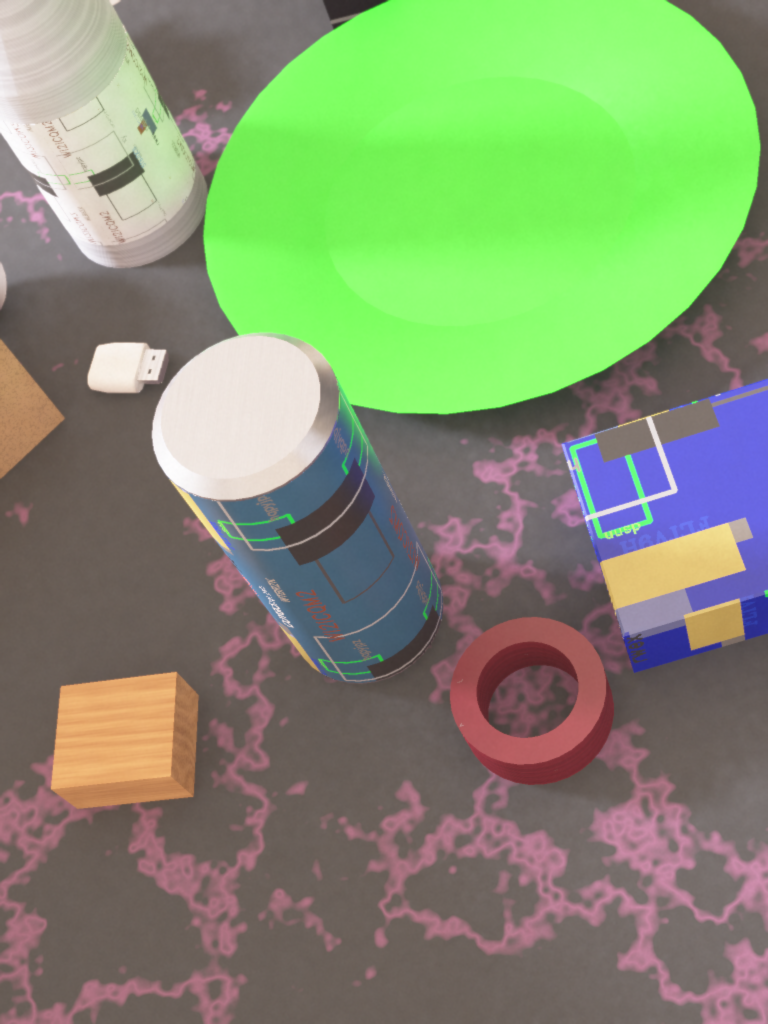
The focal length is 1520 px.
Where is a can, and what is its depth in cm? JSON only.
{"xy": [300, 504], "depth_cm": 40.5}
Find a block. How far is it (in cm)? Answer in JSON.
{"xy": [126, 741], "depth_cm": 49.5}
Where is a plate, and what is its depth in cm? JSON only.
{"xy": [483, 194], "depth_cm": 59.0}
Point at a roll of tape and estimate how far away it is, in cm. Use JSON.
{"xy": [512, 656], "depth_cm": 48.5}
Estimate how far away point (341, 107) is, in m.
0.625
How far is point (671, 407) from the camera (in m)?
0.528
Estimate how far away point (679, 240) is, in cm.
54.6
